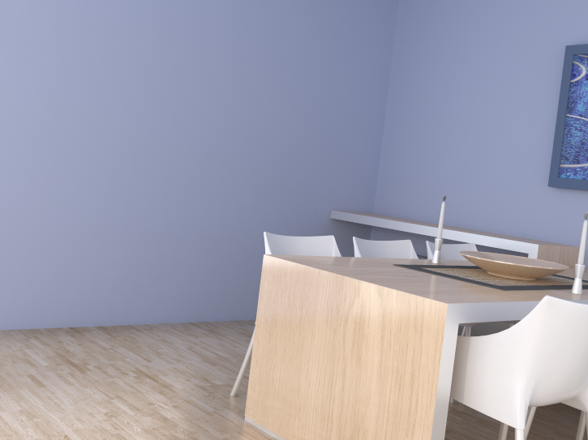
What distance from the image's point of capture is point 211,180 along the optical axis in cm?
487

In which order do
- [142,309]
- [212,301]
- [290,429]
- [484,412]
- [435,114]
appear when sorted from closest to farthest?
[484,412], [290,429], [142,309], [212,301], [435,114]

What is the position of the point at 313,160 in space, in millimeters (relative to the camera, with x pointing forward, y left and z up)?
(5401, -147, 453)

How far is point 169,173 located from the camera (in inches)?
184

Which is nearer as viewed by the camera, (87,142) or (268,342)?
(268,342)

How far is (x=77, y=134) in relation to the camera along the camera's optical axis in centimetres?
426

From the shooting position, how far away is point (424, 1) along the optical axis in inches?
218

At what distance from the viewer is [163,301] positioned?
476 centimetres

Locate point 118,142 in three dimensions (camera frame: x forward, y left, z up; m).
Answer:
(4.42, 1.08, 0.48)

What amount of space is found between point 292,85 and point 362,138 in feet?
2.66

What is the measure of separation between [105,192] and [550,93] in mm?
2913

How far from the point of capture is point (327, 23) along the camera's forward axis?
5327 mm

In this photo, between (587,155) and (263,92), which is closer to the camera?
(587,155)

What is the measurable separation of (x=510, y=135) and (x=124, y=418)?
3206 millimetres

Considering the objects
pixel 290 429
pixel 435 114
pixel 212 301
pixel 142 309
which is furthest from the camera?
pixel 435 114

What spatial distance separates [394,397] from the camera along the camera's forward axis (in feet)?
8.06

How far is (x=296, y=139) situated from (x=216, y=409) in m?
2.54

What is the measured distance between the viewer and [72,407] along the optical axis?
303cm

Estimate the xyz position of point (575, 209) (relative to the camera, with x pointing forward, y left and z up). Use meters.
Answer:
(4.48, -1.76, 0.07)

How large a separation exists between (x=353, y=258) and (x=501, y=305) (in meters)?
0.99

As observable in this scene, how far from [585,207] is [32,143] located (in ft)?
10.9

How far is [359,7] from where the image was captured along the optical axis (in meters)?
5.51

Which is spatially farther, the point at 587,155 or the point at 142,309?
the point at 142,309
